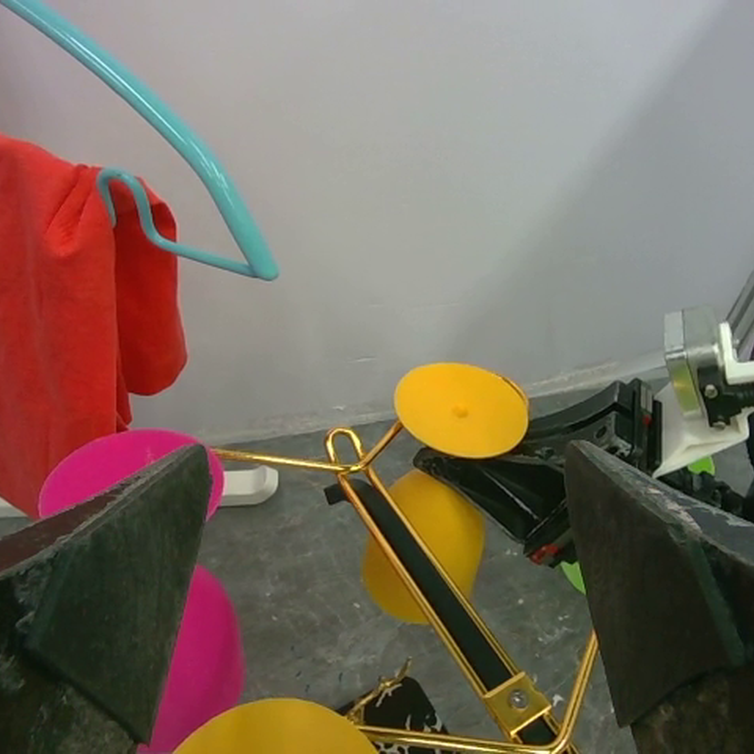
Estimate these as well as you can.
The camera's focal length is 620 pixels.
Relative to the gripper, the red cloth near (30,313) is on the left.
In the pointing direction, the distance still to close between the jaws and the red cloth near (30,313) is 118mm.
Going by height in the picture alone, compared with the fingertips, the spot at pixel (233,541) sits lower.
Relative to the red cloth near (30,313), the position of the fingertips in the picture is lower.
